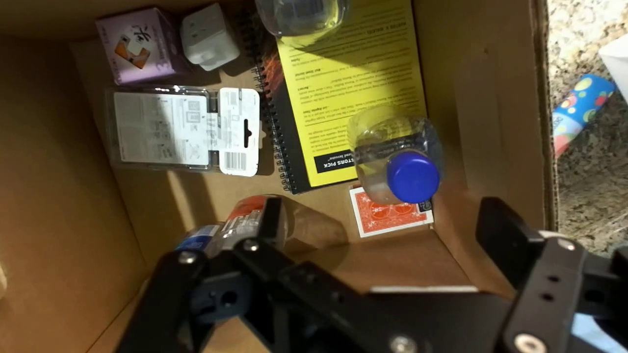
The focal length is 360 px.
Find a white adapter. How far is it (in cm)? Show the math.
Position in the image: (208, 37)
Edge pixels: (183, 50), (229, 29)
Apparent size = √((229 - 183)² + (50 - 29)²) = 51 px
Real size ≈ 5.0 cm
Depth = focal length · real size / apparent size = 360 · 5.0 / 51 = 35.3 cm
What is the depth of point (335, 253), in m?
0.453
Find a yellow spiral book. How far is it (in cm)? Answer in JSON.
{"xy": [358, 83], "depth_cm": 37.5}
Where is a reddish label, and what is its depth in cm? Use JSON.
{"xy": [245, 220], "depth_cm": 36.2}
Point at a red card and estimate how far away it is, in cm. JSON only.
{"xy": [378, 215], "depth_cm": 44.0}
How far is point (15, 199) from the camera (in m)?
0.310
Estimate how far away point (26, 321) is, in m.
0.298
